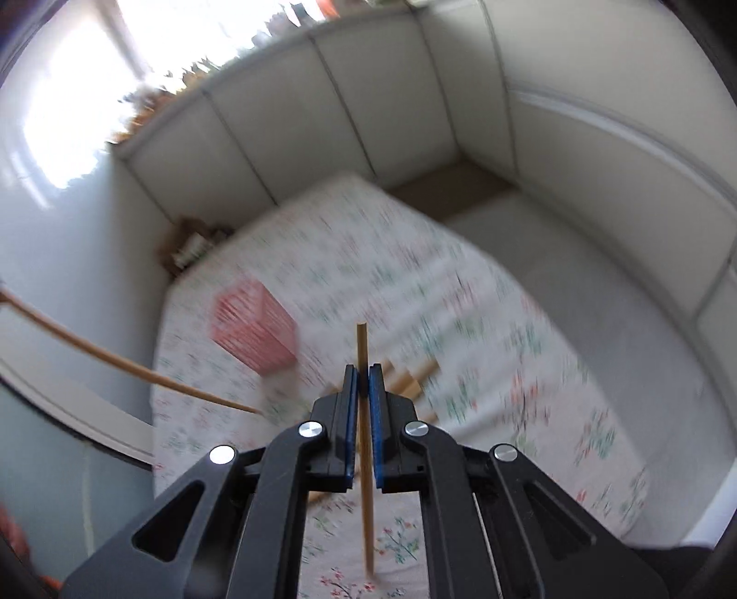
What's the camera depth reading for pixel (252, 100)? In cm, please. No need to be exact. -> 71
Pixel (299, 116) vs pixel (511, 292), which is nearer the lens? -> pixel (511, 292)
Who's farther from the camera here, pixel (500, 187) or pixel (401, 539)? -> pixel (500, 187)
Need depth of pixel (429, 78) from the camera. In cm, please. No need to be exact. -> 81
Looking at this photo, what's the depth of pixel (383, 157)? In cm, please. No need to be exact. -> 102
